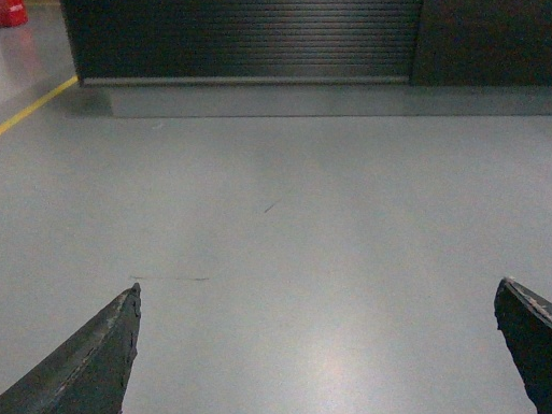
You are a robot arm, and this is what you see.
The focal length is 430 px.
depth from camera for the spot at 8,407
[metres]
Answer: Roughly 0.067 m
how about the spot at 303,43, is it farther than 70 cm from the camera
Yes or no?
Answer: Yes
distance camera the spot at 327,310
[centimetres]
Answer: Roughly 87.8 cm
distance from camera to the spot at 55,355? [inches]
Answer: Roughly 3.0 in
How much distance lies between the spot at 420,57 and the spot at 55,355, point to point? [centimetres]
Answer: Roughly 171.9 cm
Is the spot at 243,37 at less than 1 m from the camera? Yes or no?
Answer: No
